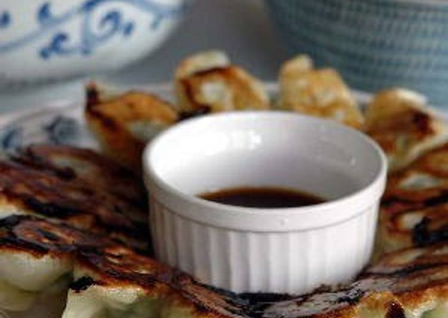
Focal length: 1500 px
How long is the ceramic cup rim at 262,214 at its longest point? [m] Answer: approximately 0.070 m
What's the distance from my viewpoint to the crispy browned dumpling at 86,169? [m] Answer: approximately 0.492 m
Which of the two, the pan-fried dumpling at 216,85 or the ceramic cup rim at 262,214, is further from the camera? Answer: the pan-fried dumpling
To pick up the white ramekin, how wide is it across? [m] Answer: approximately 0.069 m
